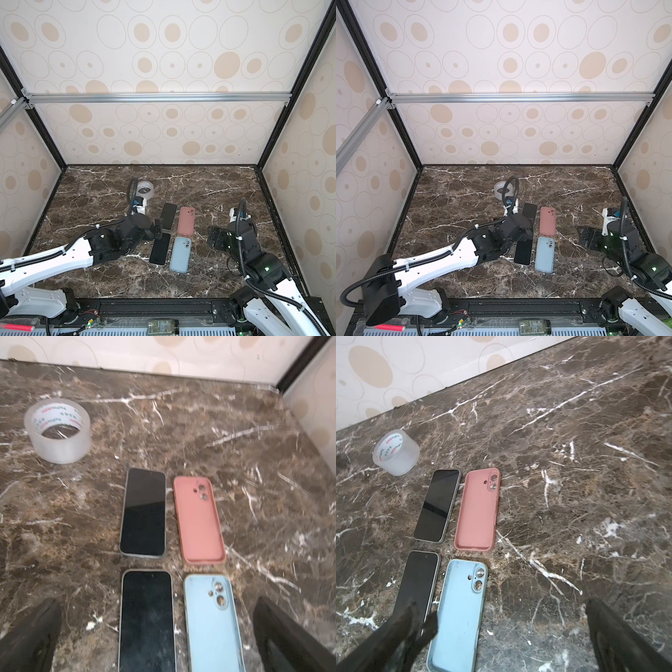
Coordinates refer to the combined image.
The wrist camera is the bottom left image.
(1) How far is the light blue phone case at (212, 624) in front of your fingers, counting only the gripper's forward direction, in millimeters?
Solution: 115 mm
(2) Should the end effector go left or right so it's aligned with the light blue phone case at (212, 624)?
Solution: right
